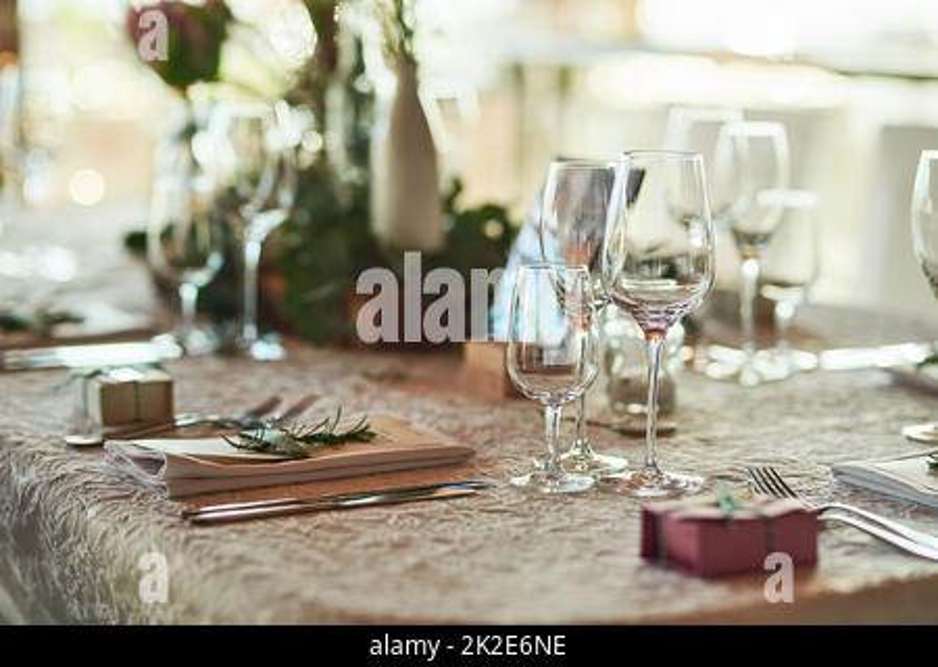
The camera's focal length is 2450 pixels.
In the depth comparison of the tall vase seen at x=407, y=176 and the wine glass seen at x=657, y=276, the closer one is the wine glass.
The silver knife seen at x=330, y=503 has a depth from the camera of 1.50 m.
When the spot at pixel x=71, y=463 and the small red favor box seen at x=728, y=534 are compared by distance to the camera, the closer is the small red favor box seen at x=728, y=534.
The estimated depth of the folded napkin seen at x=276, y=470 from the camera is 1.55 m.
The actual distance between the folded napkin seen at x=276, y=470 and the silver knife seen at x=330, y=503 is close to 0.06 m.
